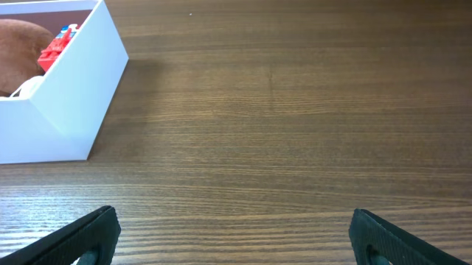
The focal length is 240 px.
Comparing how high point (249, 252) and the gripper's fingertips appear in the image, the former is lower.
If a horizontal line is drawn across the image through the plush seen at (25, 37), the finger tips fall below it.
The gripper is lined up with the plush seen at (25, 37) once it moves 24.7 cm left and 5.6 cm up.
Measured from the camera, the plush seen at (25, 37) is 27.9 cm away.
